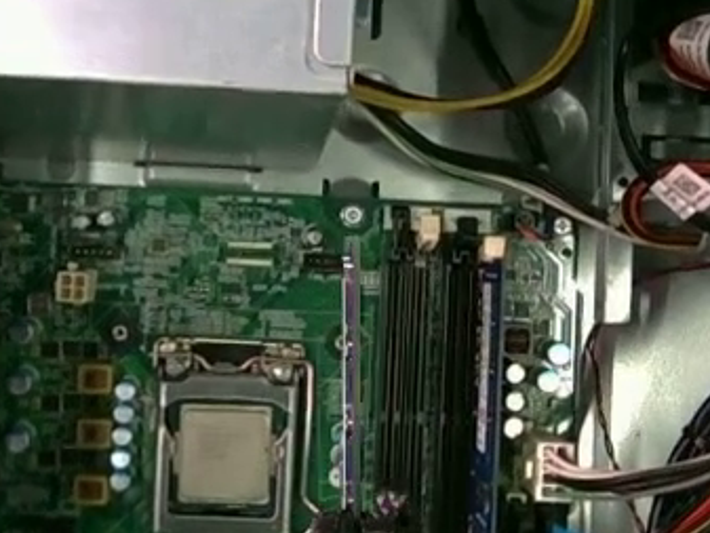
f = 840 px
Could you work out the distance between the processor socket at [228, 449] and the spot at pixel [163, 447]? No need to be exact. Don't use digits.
Two centimetres
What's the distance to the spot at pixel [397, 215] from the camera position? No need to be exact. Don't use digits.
Twenty-eight centimetres
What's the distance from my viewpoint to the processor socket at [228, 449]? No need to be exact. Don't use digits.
Twenty-eight centimetres
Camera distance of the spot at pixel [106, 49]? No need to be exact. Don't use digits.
Fourteen centimetres
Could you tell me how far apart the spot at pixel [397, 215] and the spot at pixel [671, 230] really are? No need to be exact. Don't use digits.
Nine centimetres
